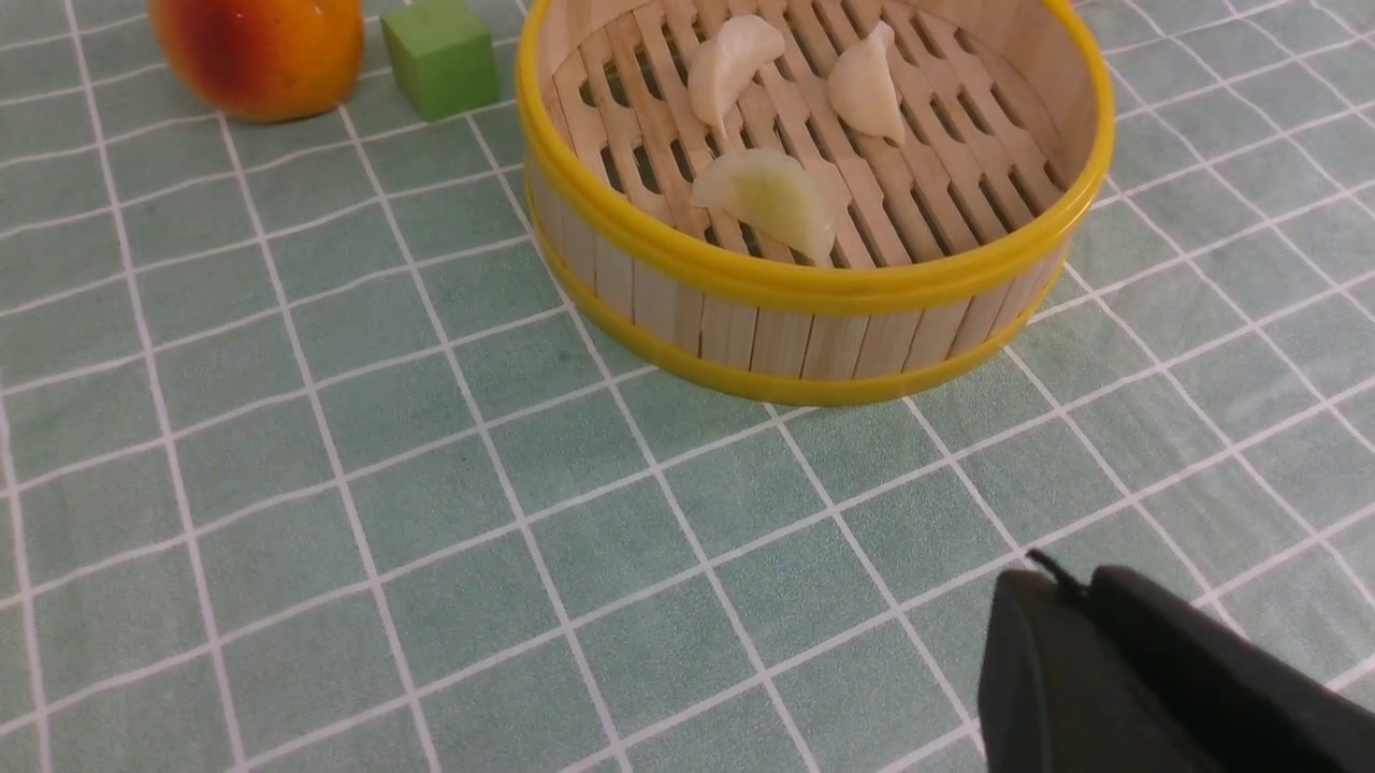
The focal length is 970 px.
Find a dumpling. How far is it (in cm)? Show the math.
Location: (756, 184)
Edge pixels: (709, 165), (832, 223)
Span in pixels = sqrt((832 - 709)^2 + (223 - 165)^2) = 136 px
Physical span ≈ 5.0 cm
Depth = focal length * physical span / span in pixels = 970 * 5.0 / 136 = 35.7 cm
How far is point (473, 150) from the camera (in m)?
0.423
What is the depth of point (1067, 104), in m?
0.381
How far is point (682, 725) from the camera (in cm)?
28.8
